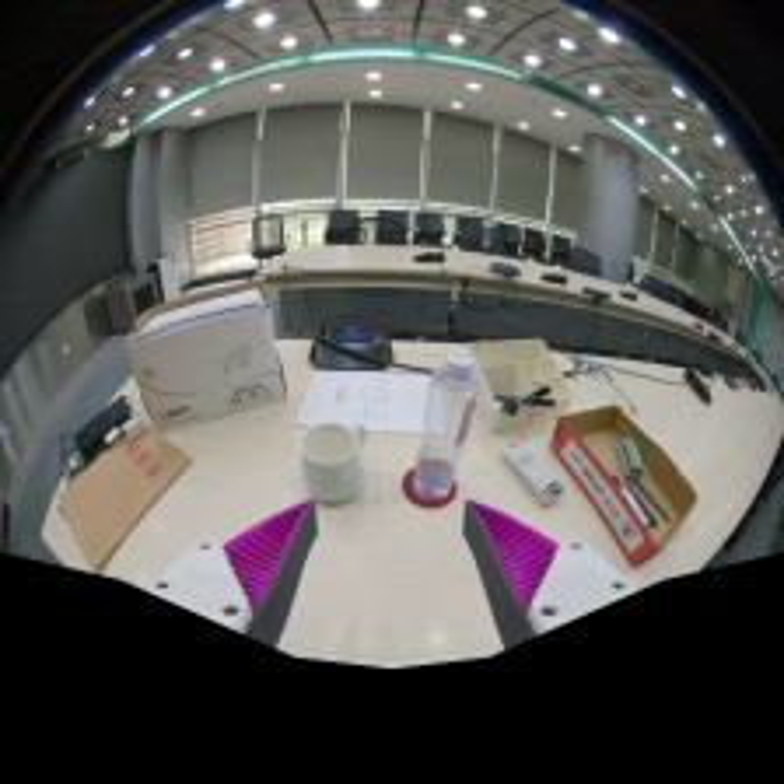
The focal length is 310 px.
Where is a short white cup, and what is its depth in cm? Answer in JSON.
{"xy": [337, 463], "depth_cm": 38.9}
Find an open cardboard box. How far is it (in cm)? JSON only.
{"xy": [624, 481], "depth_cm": 47.4}
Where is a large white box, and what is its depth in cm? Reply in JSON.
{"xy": [208, 358], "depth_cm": 50.1}
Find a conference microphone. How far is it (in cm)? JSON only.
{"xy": [351, 348], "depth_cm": 76.5}
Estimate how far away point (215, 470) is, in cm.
46.7
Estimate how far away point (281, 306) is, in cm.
226.1
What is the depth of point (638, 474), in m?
0.463
